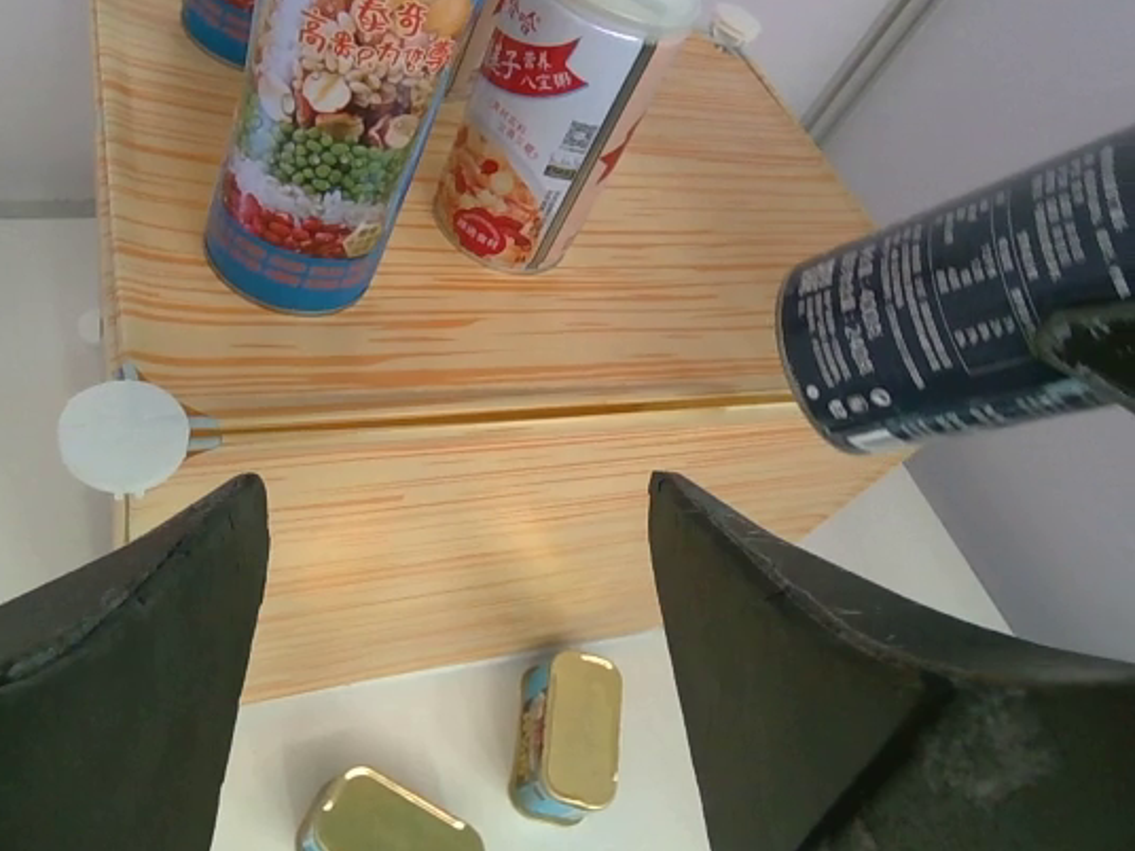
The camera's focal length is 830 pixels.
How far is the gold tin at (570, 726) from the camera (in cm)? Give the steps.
Real size: about 10.2 cm
Edges: (559, 821), (579, 653)
Size in the image = sqrt((579 - 559)^2 + (821 - 653)^2) = 169 px
Distance = focal length * real size / size in the image = 830 * 10.2 / 169 = 50.1 cm
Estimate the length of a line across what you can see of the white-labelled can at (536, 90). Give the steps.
Real size: about 6.1 cm
Edges: (483, 64), (629, 137)
Size in the image = sqrt((629 - 483)^2 + (137 - 64)^2) = 163 px
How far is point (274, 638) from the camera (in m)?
0.417
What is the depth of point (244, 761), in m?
0.493
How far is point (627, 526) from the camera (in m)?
0.421
